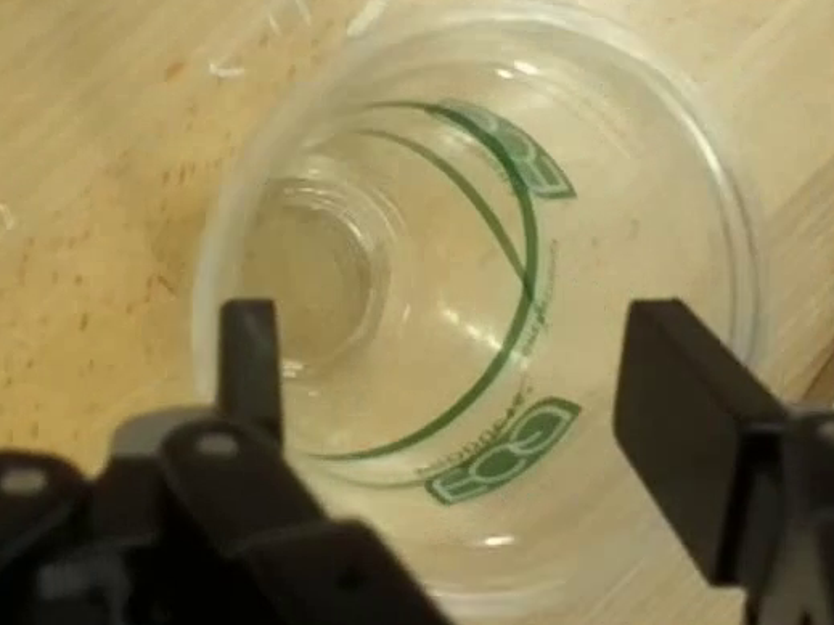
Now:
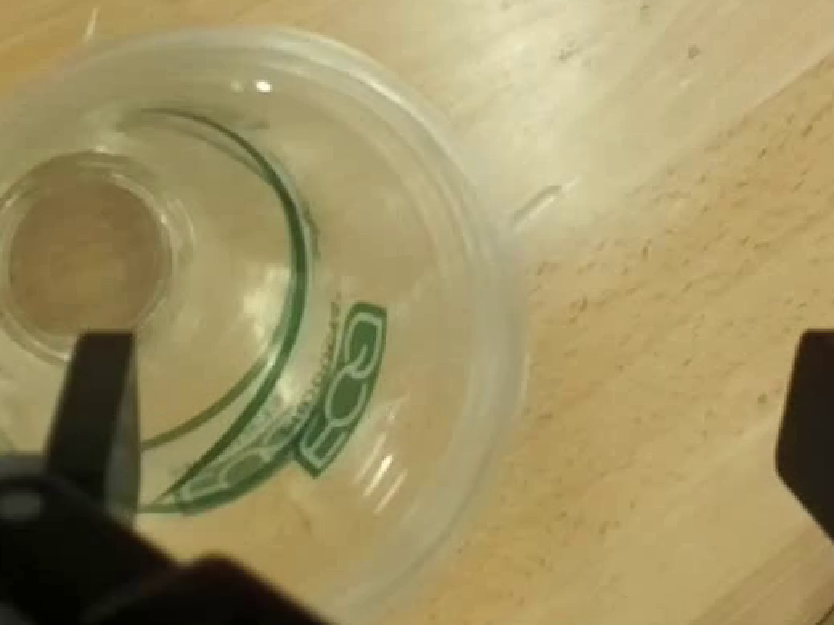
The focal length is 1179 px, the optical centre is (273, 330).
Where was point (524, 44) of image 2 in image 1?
out of view
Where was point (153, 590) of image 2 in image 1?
on the gripper
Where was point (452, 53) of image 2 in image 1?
out of view
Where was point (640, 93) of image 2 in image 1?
out of view
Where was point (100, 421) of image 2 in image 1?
on the gripper
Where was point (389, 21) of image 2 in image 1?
out of view
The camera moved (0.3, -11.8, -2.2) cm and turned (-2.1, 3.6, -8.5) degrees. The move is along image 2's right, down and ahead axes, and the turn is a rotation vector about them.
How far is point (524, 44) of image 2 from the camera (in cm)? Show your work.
Same point in image 1: out of view, so can't triangulate
Estimated depth ≈ 30.5 cm
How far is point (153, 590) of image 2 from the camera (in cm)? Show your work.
Same point in image 1: it moves with the camera, so can't triangulate
Estimated depth ≈ 9.3 cm
